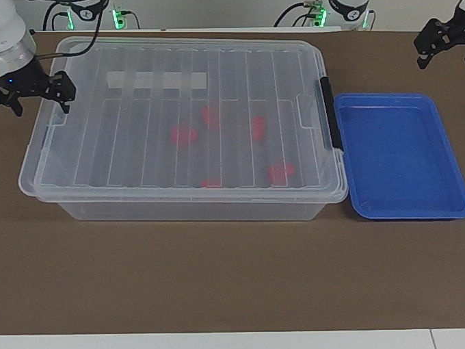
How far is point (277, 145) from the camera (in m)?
0.823
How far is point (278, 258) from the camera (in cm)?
86.5
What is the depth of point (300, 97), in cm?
89.3
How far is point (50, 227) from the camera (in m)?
0.894
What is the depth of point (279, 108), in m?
0.872
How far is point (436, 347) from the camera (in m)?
0.773
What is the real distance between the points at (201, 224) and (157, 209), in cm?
10.2
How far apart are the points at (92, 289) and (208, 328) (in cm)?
23.8
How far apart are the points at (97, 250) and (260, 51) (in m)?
0.558
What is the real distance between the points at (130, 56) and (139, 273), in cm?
46.1
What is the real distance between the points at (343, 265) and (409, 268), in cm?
13.3
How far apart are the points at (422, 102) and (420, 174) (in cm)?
20.5
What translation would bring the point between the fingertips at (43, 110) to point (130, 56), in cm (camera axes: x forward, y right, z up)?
10.7, 15.1, 12.2
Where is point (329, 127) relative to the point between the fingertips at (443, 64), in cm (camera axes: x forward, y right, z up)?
8.1, -18.6, -11.7
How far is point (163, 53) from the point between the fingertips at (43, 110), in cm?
28.5
